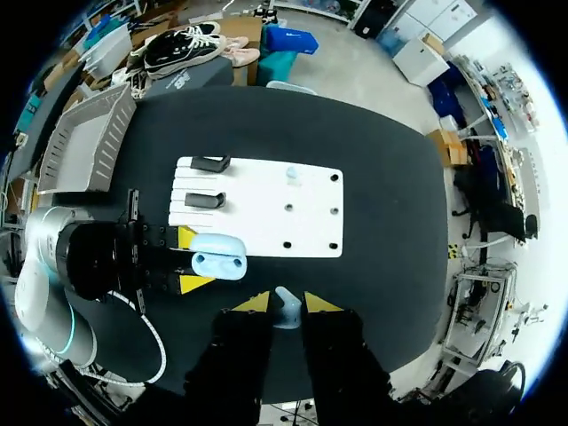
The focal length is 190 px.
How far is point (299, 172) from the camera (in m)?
0.31
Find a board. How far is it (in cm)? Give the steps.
Location: (258, 223)
Endpoints: (254, 256), (258, 160)
Apparent span = √((258 - 254)² + (256 - 160)²) = 96 px
Physical span ≈ 15.9 cm
Distance = focal length × physical span / apparent span = 190 × 15.9 / 96 = 31.5 cm
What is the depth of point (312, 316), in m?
0.08
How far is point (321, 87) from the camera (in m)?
1.21
